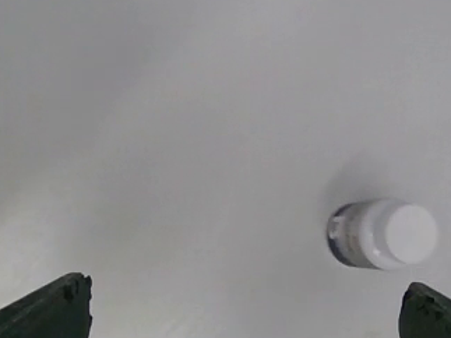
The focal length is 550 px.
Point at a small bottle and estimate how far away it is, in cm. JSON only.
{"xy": [387, 235], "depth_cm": 34.7}
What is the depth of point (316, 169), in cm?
42.6
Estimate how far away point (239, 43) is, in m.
0.412
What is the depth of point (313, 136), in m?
0.426
